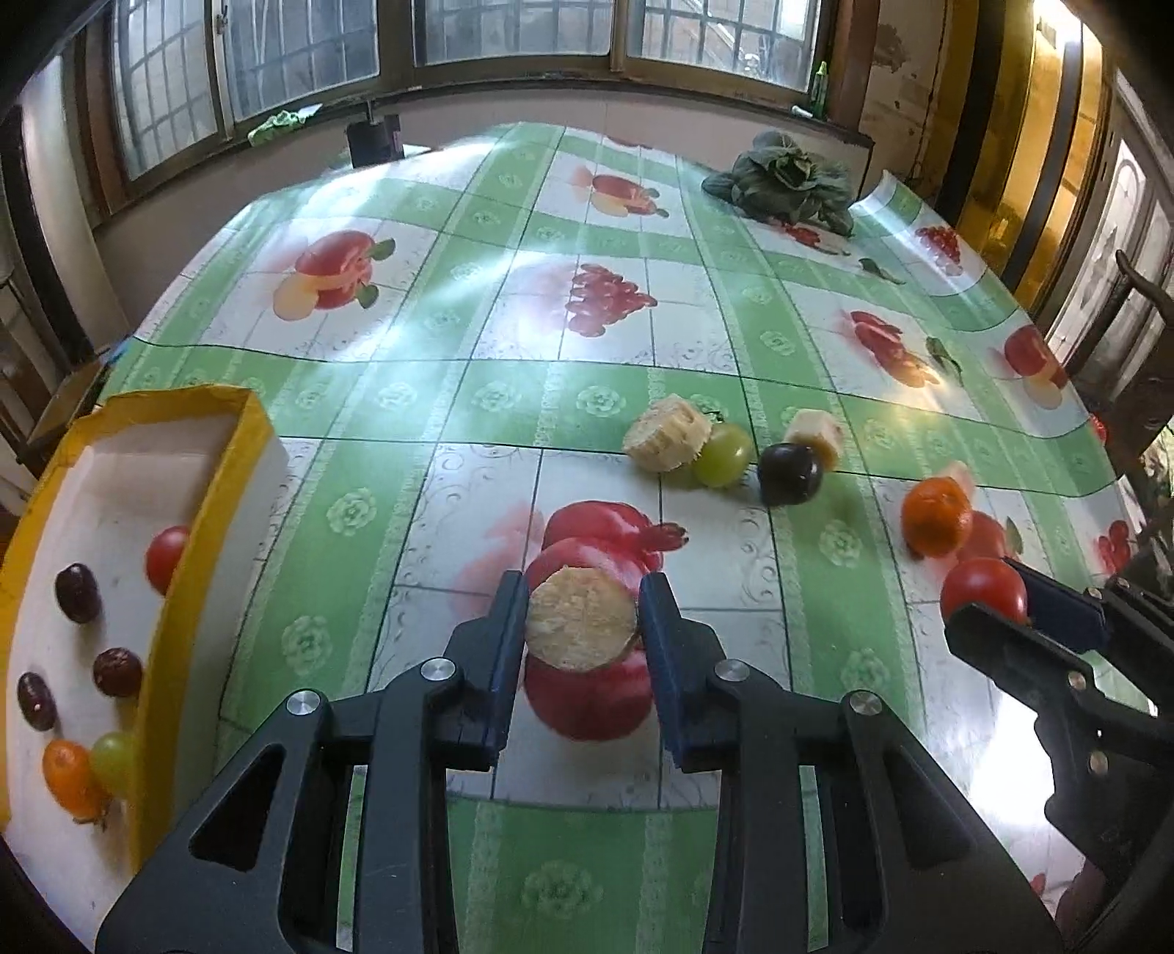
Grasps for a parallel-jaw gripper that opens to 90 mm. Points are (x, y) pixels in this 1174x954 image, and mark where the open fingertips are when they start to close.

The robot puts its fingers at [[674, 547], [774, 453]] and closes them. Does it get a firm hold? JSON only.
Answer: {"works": false, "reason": "slips"}

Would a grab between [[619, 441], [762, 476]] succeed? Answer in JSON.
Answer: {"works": false, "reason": "blocked"}

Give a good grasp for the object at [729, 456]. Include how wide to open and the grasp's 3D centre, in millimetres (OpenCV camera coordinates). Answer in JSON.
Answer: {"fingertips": [[671, 527], [701, 401]], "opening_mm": 73, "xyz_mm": [44, -10, 183]}

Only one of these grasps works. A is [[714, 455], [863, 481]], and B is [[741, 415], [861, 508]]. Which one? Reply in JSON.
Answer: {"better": "B", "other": "blocked"}

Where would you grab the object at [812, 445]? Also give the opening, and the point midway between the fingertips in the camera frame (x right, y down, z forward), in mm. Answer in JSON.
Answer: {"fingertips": [[750, 420], [847, 509]], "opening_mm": 61, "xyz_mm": [96, -7, 184]}

